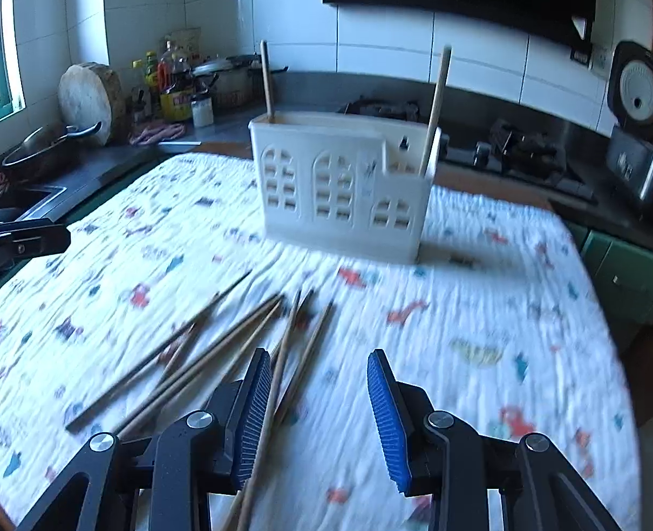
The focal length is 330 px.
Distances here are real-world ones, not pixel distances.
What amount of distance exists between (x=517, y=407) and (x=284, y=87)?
1.222 metres

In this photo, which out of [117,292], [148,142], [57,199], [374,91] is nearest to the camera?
[117,292]

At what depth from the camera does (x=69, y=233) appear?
167mm

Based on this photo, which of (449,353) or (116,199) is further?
(116,199)

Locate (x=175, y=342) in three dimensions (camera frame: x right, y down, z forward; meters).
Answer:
(-0.136, 0.069, 0.273)

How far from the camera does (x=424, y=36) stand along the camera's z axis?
0.880m

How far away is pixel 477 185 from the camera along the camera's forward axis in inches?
21.99

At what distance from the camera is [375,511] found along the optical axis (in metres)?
0.168

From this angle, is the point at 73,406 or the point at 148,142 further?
the point at 148,142

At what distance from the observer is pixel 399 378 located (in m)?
0.249

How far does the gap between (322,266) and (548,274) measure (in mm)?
291

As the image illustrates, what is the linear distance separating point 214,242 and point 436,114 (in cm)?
29.4

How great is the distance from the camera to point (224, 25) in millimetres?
1015

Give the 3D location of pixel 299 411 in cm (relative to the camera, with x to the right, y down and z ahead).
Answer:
(-1.9, 10.7, 22.7)

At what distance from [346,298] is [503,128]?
0.810 meters

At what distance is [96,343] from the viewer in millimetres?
262

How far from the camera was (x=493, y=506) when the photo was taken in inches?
6.29

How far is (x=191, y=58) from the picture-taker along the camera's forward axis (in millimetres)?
1075

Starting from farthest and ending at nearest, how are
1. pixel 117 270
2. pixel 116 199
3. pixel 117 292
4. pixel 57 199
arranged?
pixel 57 199
pixel 116 199
pixel 117 270
pixel 117 292

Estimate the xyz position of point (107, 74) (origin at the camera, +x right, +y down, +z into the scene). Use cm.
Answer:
(-60.9, -54.6, 67.2)

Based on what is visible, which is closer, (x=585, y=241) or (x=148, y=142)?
(x=585, y=241)

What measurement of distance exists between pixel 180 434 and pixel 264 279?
0.899ft

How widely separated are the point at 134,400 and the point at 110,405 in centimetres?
2.4
